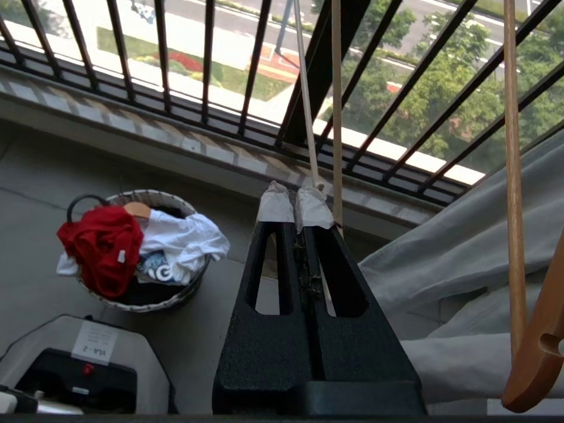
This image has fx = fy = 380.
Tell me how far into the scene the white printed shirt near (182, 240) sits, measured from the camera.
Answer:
About 105.5 centimetres
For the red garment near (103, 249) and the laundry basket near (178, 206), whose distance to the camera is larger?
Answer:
The laundry basket
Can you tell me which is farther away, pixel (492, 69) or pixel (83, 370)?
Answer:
Pixel (83, 370)
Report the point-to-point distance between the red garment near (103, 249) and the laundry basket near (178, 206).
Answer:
About 25.6 centimetres
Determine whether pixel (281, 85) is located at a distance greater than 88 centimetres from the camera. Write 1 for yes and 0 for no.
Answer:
1
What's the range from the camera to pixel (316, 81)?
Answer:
About 101.9 centimetres
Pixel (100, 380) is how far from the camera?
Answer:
About 98.0 centimetres
